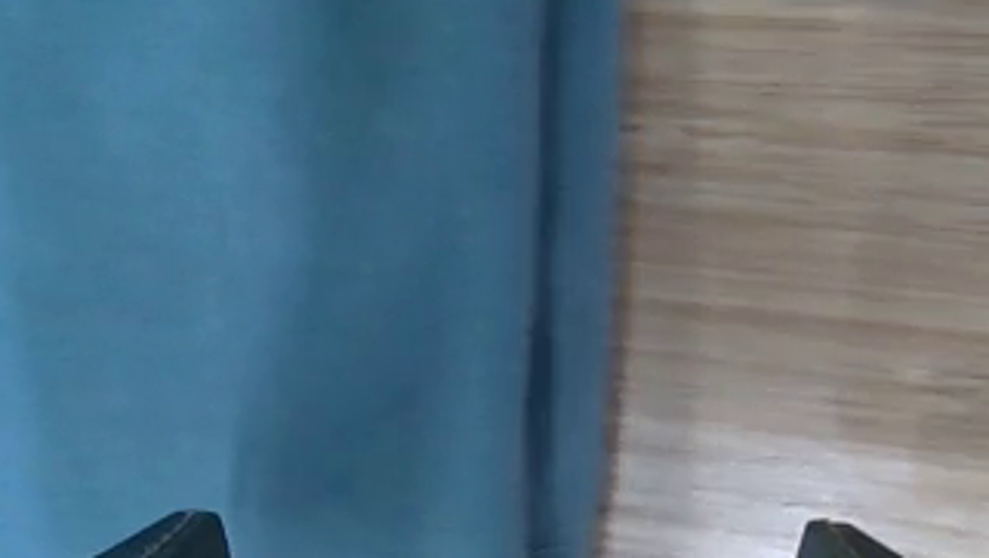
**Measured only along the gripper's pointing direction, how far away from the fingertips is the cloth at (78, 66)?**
Approximately 7 centimeters.

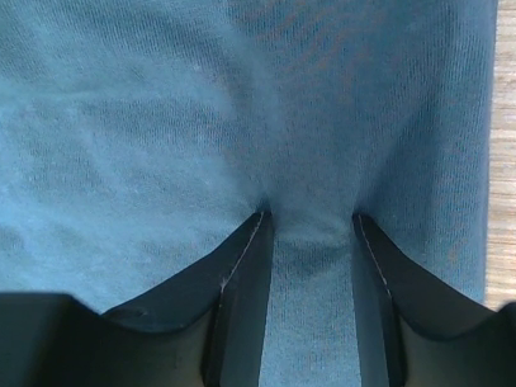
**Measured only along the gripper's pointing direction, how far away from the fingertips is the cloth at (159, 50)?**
Approximately 2 centimeters.

